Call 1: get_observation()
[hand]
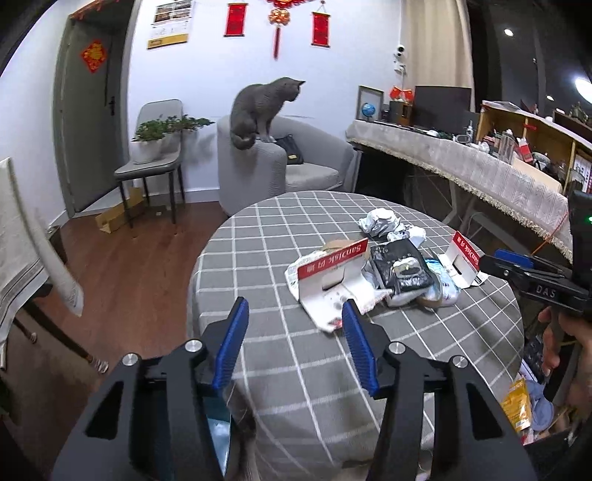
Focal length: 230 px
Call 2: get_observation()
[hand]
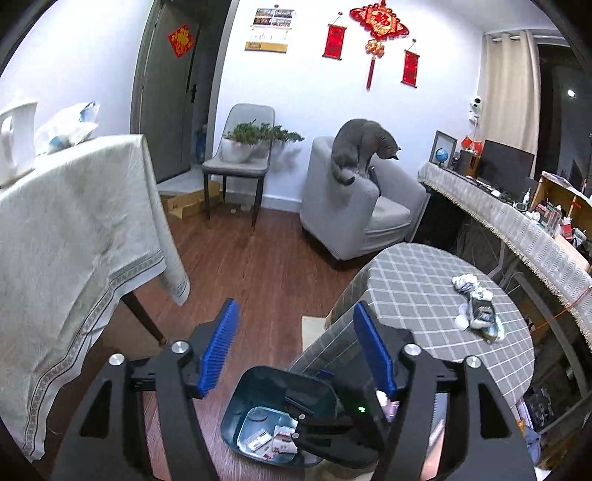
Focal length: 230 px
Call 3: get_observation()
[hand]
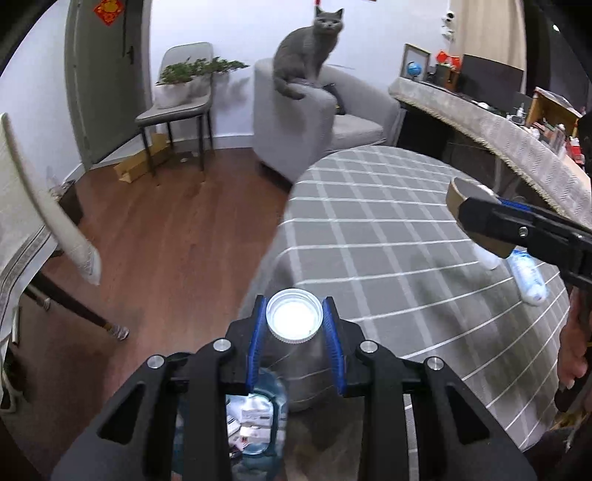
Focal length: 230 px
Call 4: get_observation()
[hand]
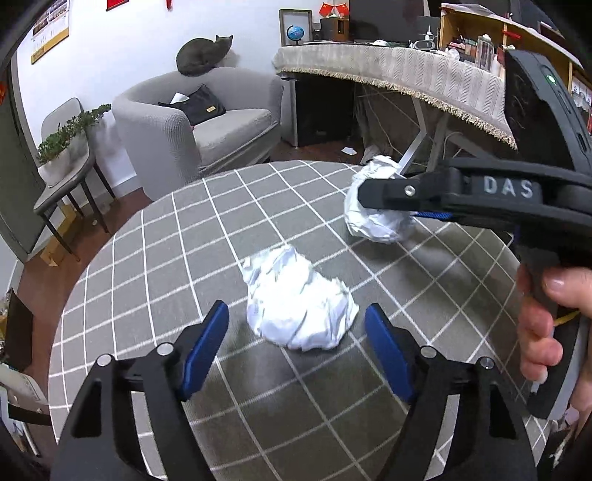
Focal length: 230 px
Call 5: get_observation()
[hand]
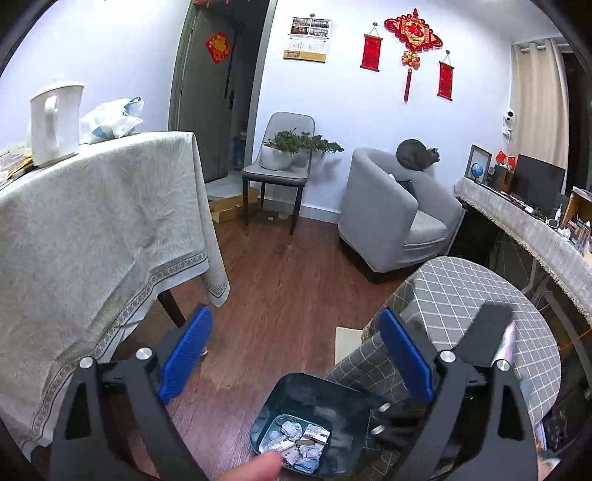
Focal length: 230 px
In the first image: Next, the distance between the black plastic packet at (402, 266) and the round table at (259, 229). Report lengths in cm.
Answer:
20.4
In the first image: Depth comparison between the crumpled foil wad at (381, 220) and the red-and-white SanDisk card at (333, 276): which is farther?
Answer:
crumpled foil wad
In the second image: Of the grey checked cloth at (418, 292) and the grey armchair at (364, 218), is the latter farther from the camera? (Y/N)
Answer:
Y
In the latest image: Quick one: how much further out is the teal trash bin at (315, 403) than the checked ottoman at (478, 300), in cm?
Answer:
14.6
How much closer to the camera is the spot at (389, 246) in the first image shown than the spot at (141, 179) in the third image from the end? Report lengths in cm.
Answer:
95.7
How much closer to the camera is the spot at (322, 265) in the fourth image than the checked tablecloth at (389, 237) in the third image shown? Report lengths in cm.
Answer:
2.7
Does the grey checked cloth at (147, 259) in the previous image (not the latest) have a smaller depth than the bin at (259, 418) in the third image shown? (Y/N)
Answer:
Y
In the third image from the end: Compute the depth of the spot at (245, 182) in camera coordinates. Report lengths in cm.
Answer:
120.1
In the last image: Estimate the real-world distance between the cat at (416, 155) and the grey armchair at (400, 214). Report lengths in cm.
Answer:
73.4
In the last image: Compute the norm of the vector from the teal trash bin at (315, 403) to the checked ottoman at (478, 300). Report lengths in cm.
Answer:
48.7
